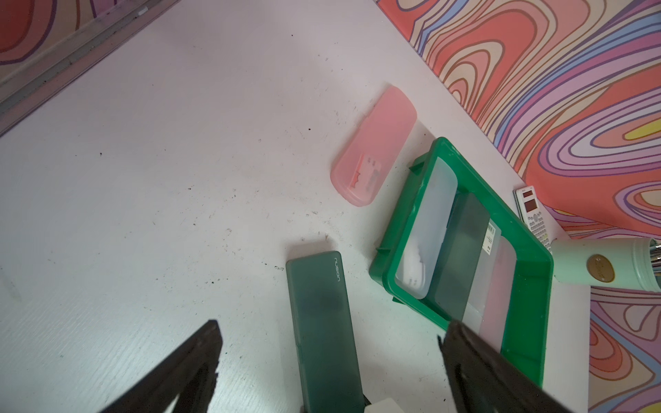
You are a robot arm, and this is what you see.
Between the spot at pixel (494, 154) and the spot at pixel (218, 345), the lens is nearest to the spot at pixel (218, 345).
Between the spot at pixel (106, 221) and the spot at pixel (538, 290), the more distant from the lens is the spot at pixel (538, 290).
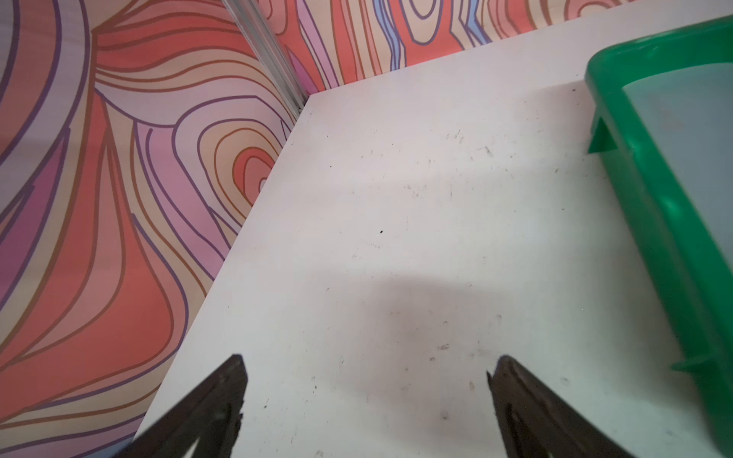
Between the spot at pixel (129, 366) and the spot at pixel (252, 153), the lens is nearest to the spot at pixel (129, 366).
Between the spot at pixel (243, 227) and the spot at pixel (503, 108), the more distant from the lens is the spot at pixel (243, 227).
